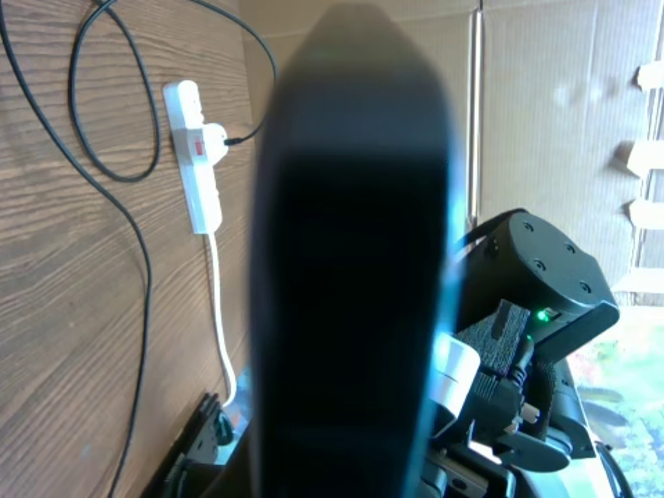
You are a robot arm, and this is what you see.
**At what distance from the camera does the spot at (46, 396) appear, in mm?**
I'd say 351 mm.

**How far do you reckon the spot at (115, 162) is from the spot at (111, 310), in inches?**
6.0 in

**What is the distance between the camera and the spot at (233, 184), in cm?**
It's about 77.9 cm away.

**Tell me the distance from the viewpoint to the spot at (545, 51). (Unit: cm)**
The spot at (545, 51) sits about 82.0 cm away.

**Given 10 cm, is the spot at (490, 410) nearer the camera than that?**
No

